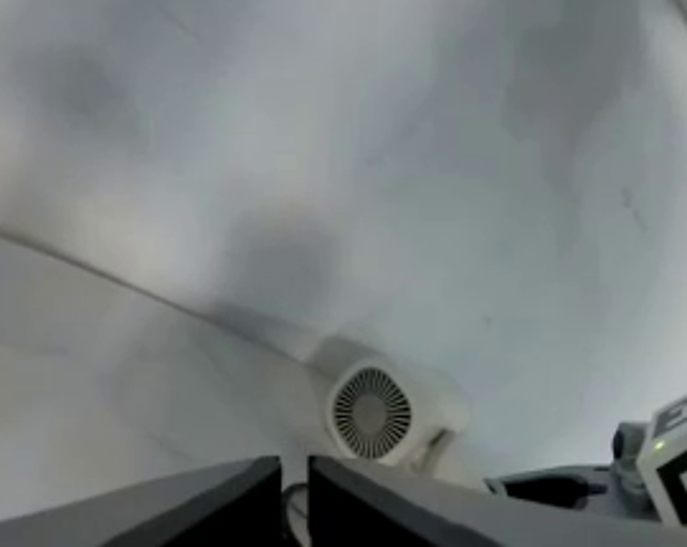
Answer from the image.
**Question:** How far away from the viewer does pixel (406, 411) sit? No need to be exact.
**Answer:** Somewhere near 23 centimetres.

**Question:** How far away from the viewer does pixel (505, 284) sit? No need to be exact.
**Answer:** Somewhere near 35 centimetres.

**Question:** How far away from the viewer does pixel (526, 140) sit? No need to be exact.
**Answer:** Somewhere near 31 centimetres.

**Question:** How far away from the viewer does pixel (295, 226) sit? No need to be exact.
**Answer:** Somewhere near 29 centimetres.

**Question:** How far away from the viewer does pixel (363, 59) sit? No need to be exact.
**Answer:** Somewhere near 26 centimetres.

**Question:** How far away from the viewer does pixel (107, 160) sit? No need to be exact.
**Answer:** Somewhere near 24 centimetres.

**Question:** How far does the camera sit from pixel (140, 414)? No need to be exact.
**Answer:** Estimated at 17 centimetres.

